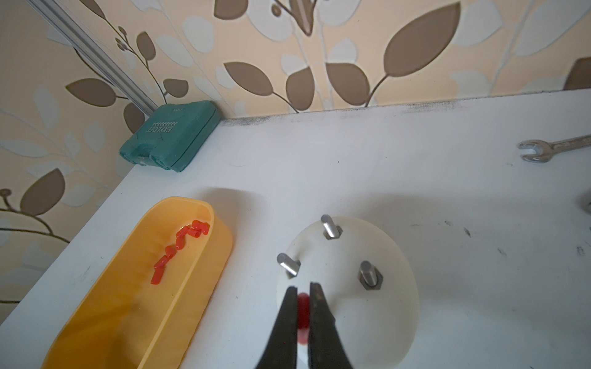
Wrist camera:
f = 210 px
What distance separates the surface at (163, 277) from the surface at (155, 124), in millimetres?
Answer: 420 millimetres
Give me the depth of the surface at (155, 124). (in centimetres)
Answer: 58.0 centimetres
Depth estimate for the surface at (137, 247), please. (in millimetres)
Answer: 349 millimetres
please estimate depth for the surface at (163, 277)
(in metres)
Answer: 0.343 metres
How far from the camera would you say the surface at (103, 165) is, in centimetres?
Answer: 60.2 centimetres
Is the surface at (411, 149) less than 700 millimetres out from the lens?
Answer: yes
